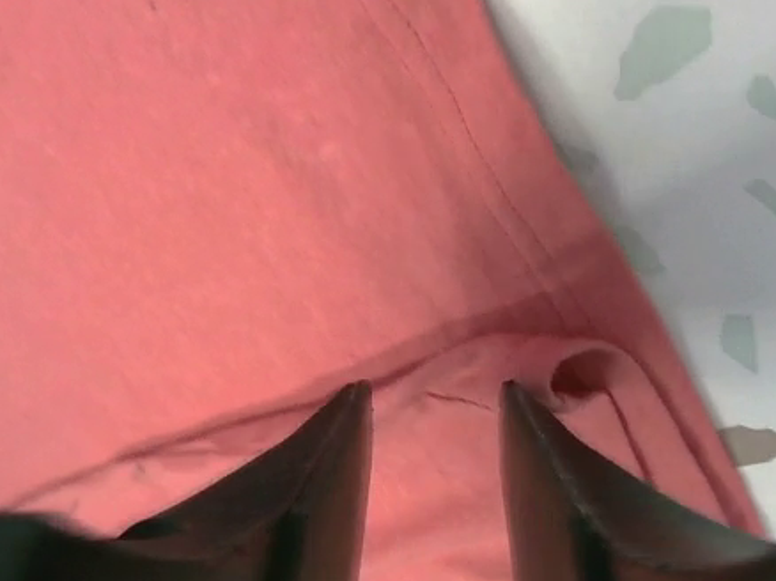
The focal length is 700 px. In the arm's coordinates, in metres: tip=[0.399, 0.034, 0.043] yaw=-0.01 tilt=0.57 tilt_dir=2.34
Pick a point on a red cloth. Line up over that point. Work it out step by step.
Red cloth: at (206, 160)
Where the gripper would land: (482, 340)
Error right in the picture ≈ -0.079 m
Error up in the picture ≈ 0.037 m
Picture right, in the arm's axes = (cos(yaw), sin(yaw)) = (cos(-0.01), sin(-0.01)) = (1.000, -0.010)
Picture up, in the arm's axes = (-sin(yaw), cos(yaw)) = (0.010, 1.000)
Move = error right × picture right + error up × picture up = -0.079 × (1.000, -0.010) + 0.037 × (0.010, 1.000) = (-0.079, 0.038) m
Target = tip + move = (0.399, 0.034) + (-0.079, 0.038) = (0.320, 0.072) m
Length of the move = √((-0.079)² + 0.038²) = 0.088 m
Lined up to begin with (within 0.02 m)? 0.088 ≥ 0.02, so no
